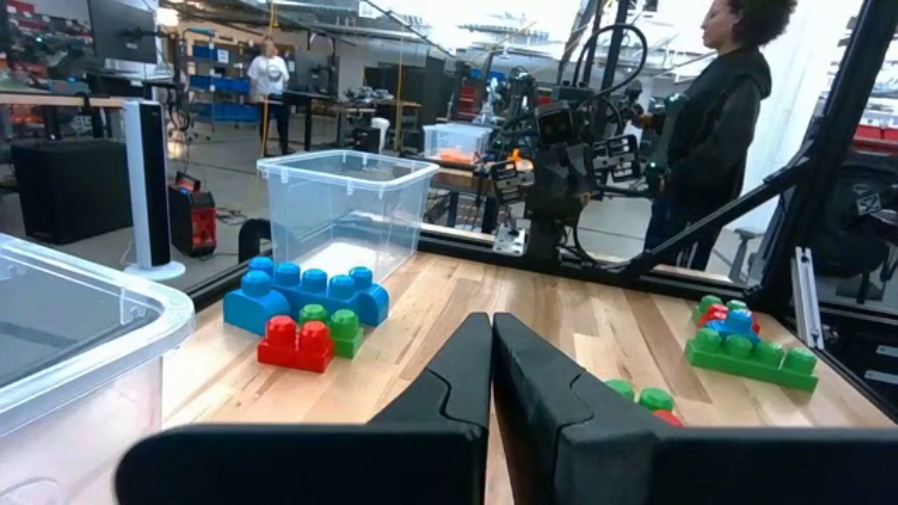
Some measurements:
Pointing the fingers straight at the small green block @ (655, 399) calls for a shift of 15.8 centimetres to the right and 18.4 centimetres down.
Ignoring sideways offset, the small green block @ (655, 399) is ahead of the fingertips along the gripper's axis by 21.6 centimetres.
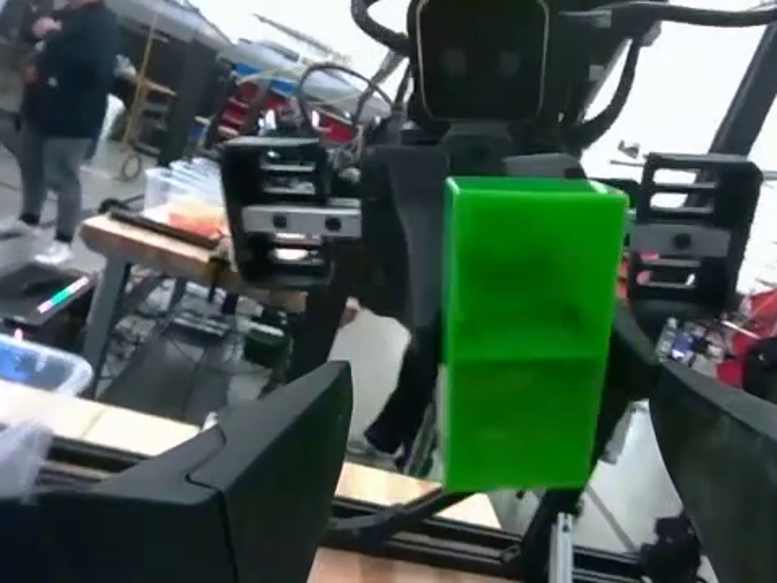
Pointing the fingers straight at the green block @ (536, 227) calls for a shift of 0.4 centimetres to the right and 3.5 centimetres up.
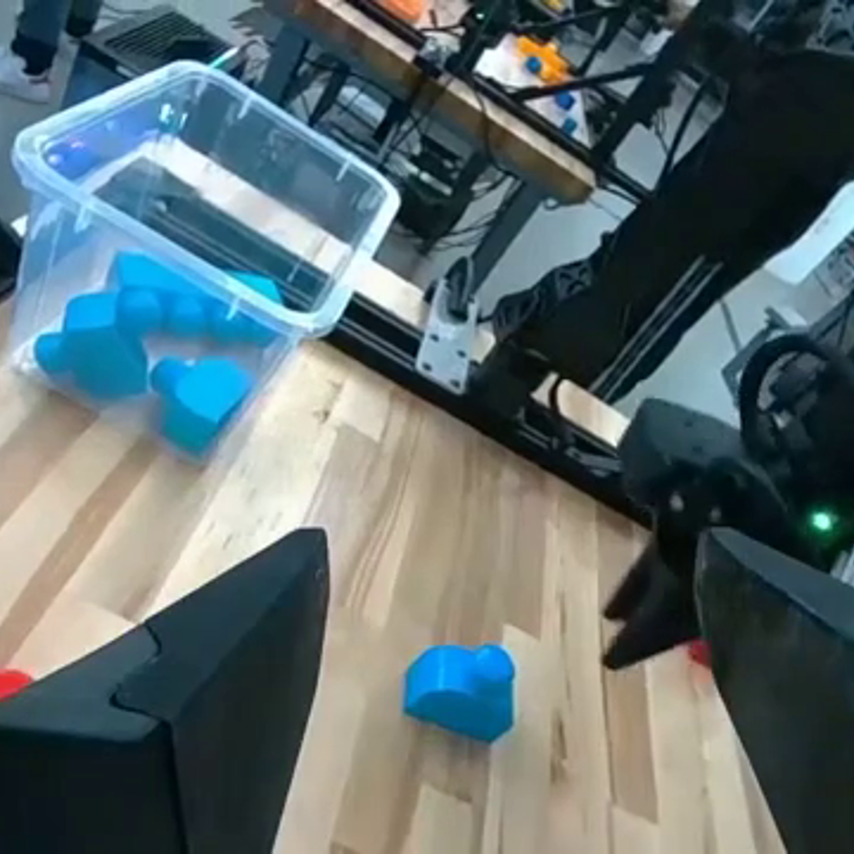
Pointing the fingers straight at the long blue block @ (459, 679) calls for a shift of 0.6 centimetres to the left and 23.5 centimetres down.
